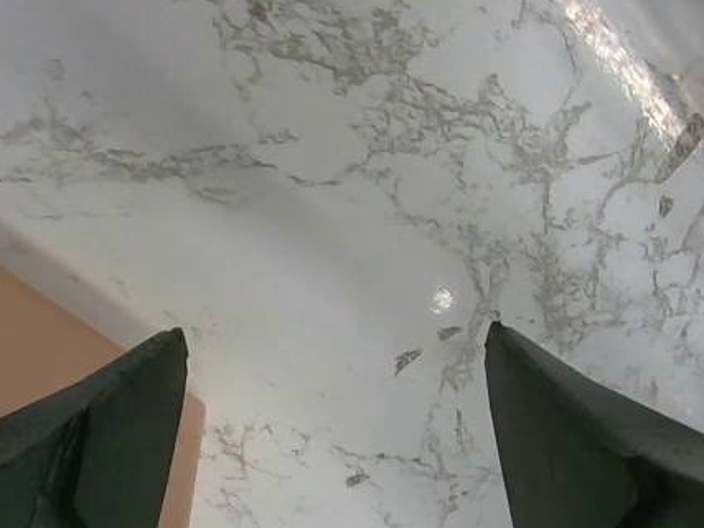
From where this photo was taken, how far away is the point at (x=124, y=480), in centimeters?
10.6
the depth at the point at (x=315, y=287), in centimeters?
23.8
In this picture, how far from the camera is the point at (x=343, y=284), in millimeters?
239
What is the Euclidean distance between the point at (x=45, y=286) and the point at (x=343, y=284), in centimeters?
10.7
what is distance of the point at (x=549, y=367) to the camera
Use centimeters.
11.5
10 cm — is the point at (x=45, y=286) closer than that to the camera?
No.
